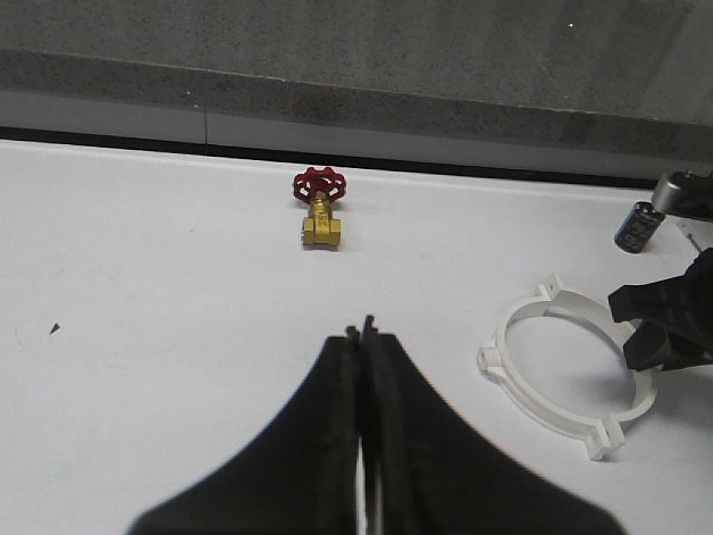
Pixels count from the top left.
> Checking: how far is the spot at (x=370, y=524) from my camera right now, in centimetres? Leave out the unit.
10.3
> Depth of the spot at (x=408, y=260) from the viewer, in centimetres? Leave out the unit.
51.8
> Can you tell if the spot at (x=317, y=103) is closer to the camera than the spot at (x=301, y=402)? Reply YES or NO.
NO
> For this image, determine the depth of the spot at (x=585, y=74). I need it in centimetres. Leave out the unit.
66.1
